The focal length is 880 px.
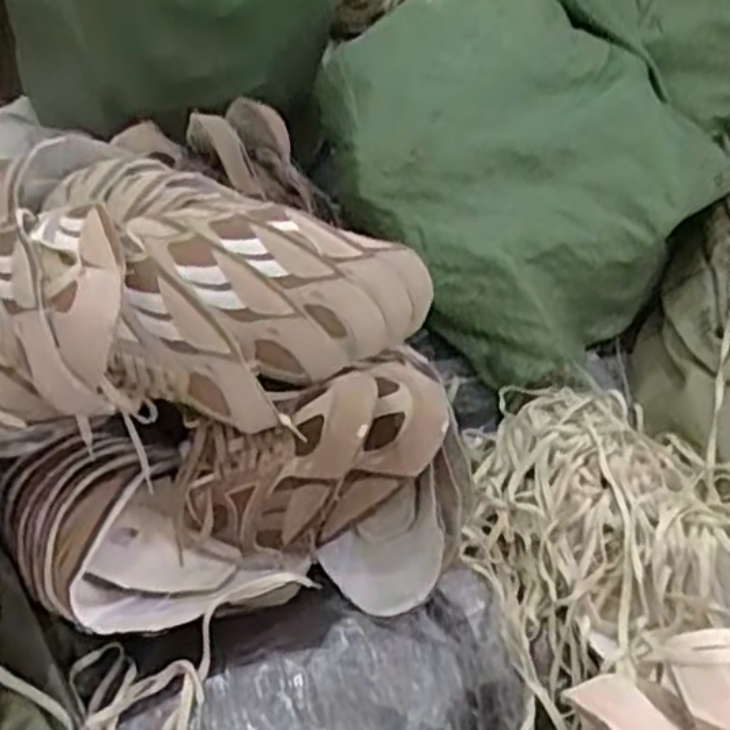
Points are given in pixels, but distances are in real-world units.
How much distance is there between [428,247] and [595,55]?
32.7 cm

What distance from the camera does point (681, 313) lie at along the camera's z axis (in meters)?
1.114

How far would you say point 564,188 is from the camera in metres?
1.067

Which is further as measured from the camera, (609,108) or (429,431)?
(609,108)

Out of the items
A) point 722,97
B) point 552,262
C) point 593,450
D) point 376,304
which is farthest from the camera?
point 722,97

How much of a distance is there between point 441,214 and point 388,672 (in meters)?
0.545

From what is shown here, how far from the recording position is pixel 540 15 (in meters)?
1.131

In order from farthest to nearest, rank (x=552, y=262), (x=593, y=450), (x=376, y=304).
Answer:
(x=552, y=262)
(x=593, y=450)
(x=376, y=304)

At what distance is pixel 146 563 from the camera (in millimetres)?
777

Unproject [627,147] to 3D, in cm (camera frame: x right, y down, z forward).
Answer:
(32.5, -26.9, 109.0)

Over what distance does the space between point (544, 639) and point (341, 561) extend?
8.01 inches

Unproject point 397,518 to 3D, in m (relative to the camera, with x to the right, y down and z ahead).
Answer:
(0.029, 0.141, 0.808)

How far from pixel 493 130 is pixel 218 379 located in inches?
20.87

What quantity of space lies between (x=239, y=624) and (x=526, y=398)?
1.443 ft

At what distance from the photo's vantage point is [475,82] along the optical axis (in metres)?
1.087

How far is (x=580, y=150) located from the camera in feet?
3.516

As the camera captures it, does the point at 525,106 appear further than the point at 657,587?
Yes

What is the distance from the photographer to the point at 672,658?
497 mm

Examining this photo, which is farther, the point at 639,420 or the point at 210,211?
the point at 639,420

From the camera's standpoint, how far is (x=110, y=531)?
78.6cm

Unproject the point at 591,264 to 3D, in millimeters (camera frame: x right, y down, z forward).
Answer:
(271, -120, 1051)

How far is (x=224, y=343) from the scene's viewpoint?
0.720m

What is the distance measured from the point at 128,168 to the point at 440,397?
38.4 cm
